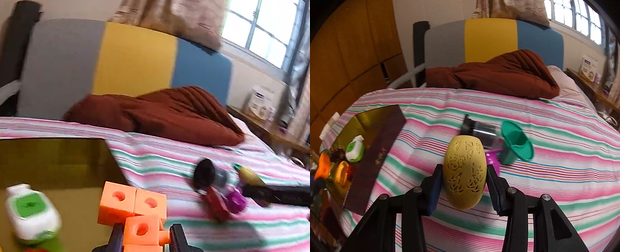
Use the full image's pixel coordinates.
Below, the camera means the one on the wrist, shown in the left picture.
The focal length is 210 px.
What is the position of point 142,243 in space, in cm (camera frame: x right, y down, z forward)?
(-0.6, 5.9, 9.4)

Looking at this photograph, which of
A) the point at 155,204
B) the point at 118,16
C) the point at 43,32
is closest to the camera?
the point at 155,204

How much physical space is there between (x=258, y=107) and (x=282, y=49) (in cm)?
88.1

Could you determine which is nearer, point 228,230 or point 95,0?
point 228,230

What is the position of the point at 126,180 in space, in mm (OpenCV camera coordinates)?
(-33, 63, 237)

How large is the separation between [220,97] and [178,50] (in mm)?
364

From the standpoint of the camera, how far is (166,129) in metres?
0.546

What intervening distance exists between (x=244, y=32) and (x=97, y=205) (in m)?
1.757

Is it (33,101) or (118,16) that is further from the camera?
(118,16)

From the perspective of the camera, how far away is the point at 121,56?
38.82 inches

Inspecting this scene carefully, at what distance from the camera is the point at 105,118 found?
0.525m

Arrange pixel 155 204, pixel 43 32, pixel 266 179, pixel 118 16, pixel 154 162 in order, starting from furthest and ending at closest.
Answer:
pixel 118 16 > pixel 43 32 > pixel 266 179 > pixel 154 162 > pixel 155 204

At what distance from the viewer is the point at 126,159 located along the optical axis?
0.393 metres

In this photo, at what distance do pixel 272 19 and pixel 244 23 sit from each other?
1.095 ft

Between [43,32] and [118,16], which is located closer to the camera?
[43,32]

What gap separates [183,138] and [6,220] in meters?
0.456

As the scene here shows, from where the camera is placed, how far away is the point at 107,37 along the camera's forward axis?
3.156ft

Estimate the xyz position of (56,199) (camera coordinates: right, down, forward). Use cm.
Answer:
(-13.3, 9.3, 24.5)

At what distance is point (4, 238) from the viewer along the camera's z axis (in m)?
0.162

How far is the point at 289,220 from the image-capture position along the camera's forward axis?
1.131 feet

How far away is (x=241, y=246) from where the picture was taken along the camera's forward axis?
0.244 m

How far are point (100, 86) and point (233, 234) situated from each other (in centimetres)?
88.4

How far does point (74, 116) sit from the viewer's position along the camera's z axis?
525 millimetres
